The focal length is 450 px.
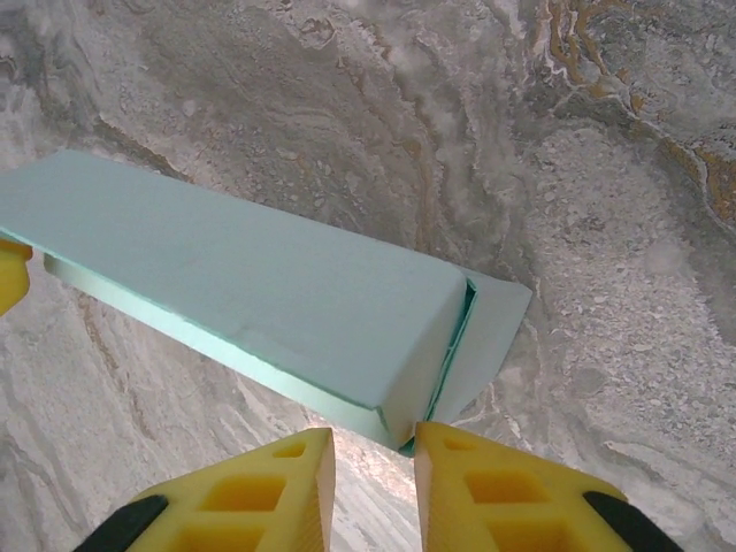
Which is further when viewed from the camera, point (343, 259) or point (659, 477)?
point (659, 477)

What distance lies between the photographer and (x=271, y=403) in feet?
0.788

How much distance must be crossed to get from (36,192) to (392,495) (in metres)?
0.185

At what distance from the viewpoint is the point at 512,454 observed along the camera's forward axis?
7.6 centimetres

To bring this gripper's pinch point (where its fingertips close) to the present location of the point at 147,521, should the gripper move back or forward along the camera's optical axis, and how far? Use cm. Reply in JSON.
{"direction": "back", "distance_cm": 3.5}

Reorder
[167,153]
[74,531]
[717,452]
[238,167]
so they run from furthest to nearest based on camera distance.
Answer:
[74,531], [167,153], [238,167], [717,452]

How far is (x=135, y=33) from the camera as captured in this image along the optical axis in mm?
297

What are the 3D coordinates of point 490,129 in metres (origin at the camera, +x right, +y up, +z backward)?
(0.053, 0.064, -0.196)

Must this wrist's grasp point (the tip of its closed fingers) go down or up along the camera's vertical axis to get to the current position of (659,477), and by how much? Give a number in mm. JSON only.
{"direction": "down", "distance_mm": 39}

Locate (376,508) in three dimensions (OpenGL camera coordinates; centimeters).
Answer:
(0.3, -11.1, -21.2)

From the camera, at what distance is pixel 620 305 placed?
0.565ft

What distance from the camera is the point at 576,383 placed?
0.178 m

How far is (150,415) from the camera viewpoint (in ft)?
0.915

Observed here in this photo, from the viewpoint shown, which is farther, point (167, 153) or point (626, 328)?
point (167, 153)

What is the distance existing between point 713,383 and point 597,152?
9.5cm

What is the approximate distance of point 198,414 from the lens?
26.2 cm

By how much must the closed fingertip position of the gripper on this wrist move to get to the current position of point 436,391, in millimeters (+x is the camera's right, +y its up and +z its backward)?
(14, 9, -8)

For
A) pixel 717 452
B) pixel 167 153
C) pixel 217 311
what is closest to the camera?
pixel 217 311

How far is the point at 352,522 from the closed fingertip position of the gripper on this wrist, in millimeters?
150

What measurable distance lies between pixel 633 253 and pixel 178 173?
248 millimetres

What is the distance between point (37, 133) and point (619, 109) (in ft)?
1.290

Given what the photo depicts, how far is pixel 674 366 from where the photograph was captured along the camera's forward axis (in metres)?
0.164

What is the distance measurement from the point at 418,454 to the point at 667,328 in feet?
0.422

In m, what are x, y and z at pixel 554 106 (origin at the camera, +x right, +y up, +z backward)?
(0.077, 0.070, -0.185)

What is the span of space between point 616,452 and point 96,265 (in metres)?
0.187

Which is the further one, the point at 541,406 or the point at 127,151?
the point at 127,151

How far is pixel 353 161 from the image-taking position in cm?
22.4
